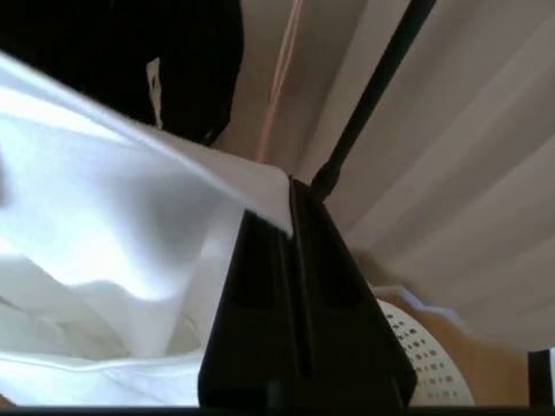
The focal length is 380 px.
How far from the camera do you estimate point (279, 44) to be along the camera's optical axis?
0.72m

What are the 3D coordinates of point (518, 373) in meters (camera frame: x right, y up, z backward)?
(0.844, -0.583, -1.358)

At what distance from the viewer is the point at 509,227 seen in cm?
90.2

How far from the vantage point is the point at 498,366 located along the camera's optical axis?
135.5 cm

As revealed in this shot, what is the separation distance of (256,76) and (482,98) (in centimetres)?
42.7

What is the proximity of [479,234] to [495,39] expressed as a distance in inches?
20.41

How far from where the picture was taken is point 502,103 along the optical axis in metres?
0.66

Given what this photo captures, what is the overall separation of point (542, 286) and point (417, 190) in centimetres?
49.4

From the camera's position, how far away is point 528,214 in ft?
2.78

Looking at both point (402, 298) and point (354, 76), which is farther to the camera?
point (402, 298)

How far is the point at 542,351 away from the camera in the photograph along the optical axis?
4.384 ft

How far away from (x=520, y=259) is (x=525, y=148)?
40.5 centimetres

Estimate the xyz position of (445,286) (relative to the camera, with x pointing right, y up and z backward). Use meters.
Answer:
(0.537, -0.250, -1.232)

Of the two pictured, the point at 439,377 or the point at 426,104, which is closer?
the point at 426,104

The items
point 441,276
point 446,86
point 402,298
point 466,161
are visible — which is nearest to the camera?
point 446,86

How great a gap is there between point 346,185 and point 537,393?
3.308 ft

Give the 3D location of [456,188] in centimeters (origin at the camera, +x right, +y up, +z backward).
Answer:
(39.8, 4.2, -86.2)

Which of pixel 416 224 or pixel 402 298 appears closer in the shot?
pixel 416 224

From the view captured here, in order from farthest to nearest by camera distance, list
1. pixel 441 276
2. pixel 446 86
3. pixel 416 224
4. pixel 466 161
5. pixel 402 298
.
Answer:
pixel 402 298 → pixel 441 276 → pixel 416 224 → pixel 466 161 → pixel 446 86

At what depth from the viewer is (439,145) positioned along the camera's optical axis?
768 mm

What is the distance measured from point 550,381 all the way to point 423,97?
3.706 ft

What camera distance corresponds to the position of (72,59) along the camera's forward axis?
0.39 metres

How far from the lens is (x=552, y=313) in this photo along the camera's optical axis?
1.16 m
